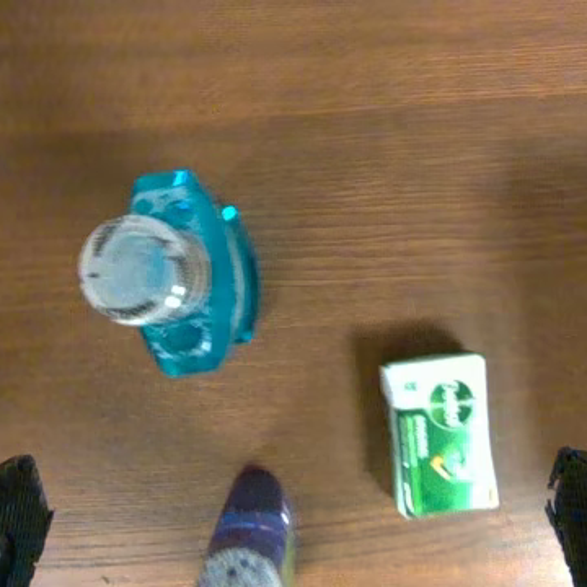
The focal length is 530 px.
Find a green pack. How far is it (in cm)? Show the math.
Location: (442, 436)
Opposite edges: (431, 355), (449, 514)
Apparent span = √((449 − 431)² + (514 − 355)²) = 160 px
Real span ≈ 9.0 cm
Distance = focal length × real span ÷ apparent span = 530 × 9.0 ÷ 160 = 29.8 cm
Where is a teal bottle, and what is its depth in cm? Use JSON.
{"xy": [175, 278], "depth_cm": 14.6}
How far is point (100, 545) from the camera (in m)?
0.33
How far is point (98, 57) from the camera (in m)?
0.33
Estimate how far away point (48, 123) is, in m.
0.33
